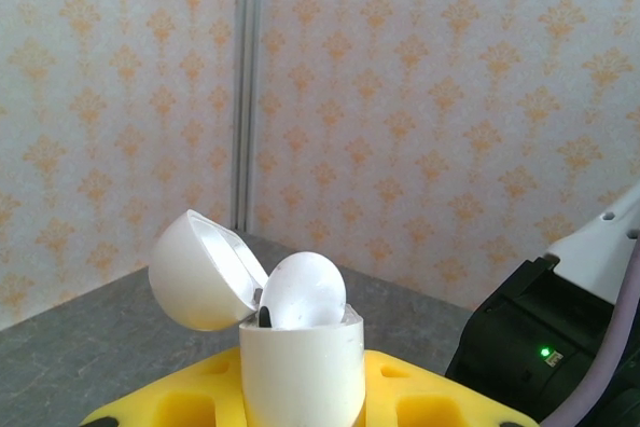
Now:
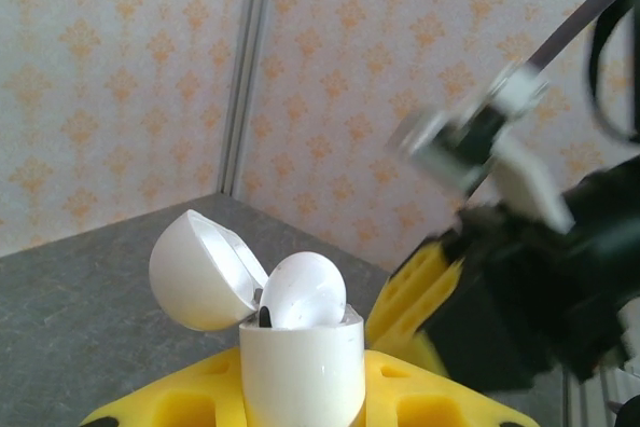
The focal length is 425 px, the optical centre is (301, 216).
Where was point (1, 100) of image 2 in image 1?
[22, 171]
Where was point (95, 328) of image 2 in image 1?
[125, 374]
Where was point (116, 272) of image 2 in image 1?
[142, 318]
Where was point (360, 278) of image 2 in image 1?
[377, 297]
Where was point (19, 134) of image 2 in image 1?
[41, 199]
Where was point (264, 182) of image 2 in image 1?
[275, 214]
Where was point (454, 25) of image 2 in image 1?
[436, 43]
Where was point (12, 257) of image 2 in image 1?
[44, 314]
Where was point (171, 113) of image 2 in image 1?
[179, 160]
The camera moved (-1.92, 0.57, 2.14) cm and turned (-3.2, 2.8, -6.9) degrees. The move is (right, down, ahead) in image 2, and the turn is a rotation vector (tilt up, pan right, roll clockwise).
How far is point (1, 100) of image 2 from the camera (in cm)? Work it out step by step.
In image 1: (22, 171)
Lens distortion: small
Corrected for the turn = (22, 171) rotated by (3.2, -2.8, 6.9) degrees = (-2, 109)
Shift in y = 109 − 100 = 9 px, too small to triangulate
Depth ≈ 52.7 cm
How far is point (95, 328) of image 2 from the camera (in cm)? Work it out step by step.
In image 1: (125, 374)
Lens distortion: small
Corrected for the turn = (125, 374) rotated by (3.2, -2.8, 6.9) degrees = (87, 327)
Shift in x = 87 − 95 = -8 px, too small to triangulate
Depth ≈ 48.9 cm
